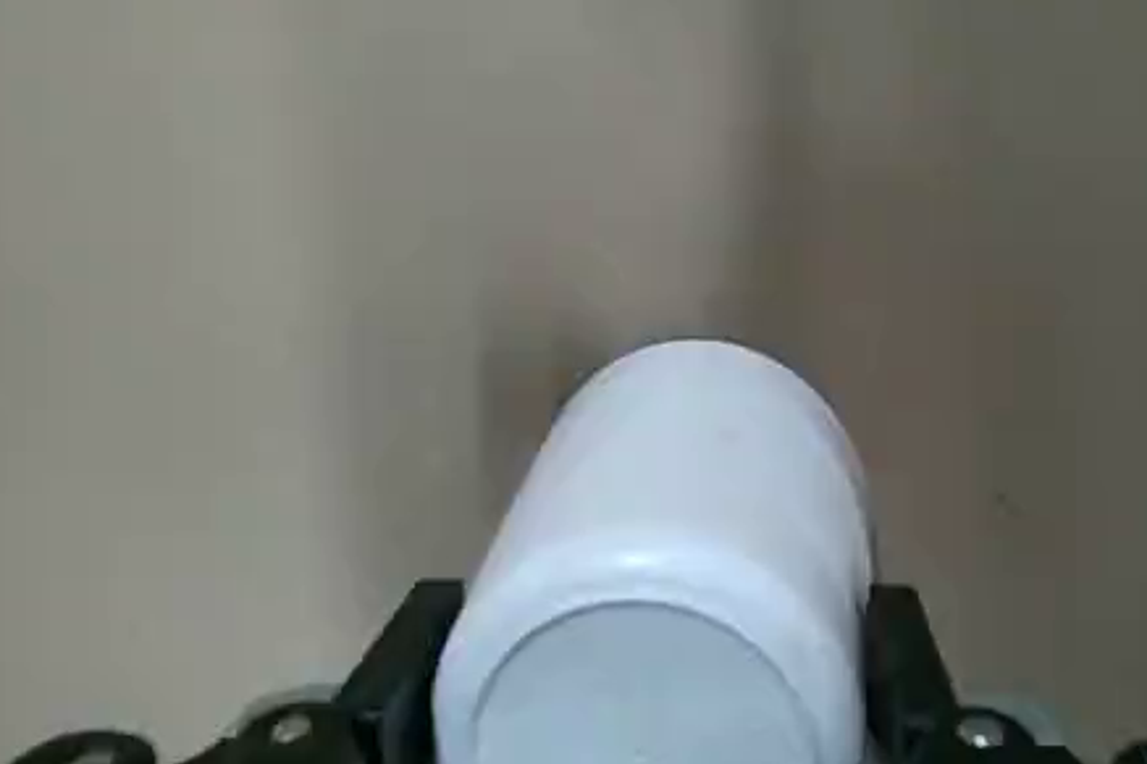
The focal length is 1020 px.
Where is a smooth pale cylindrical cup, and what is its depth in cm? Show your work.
Position in the image: (652, 702)
Edges: (455, 627), (859, 627)
Size in pixels = 859 - 455 = 404 px
Actual size ≈ 5.2 cm
Depth = focal length · actual size / size in pixels = 1020 · 5.2 / 404 = 13.1 cm
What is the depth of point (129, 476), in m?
0.214
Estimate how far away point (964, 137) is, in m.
0.196
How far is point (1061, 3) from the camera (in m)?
0.192
